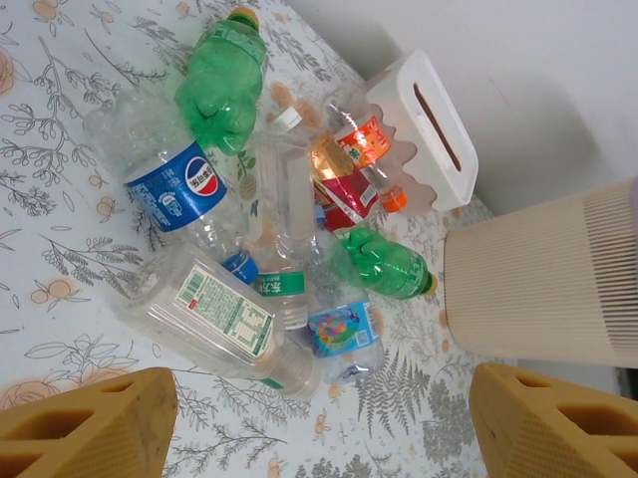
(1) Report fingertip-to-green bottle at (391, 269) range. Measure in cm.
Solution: 32.6 cm
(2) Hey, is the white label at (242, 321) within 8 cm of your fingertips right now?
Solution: No
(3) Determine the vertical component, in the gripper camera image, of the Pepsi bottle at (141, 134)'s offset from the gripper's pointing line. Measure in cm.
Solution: Up 2.7 cm
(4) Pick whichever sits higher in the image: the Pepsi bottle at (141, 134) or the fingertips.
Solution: The Pepsi bottle at (141, 134)
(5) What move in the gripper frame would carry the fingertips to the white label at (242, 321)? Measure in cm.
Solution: Left 5.2 cm, down 9.0 cm and forward 14.4 cm
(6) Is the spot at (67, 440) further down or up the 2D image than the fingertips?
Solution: Down
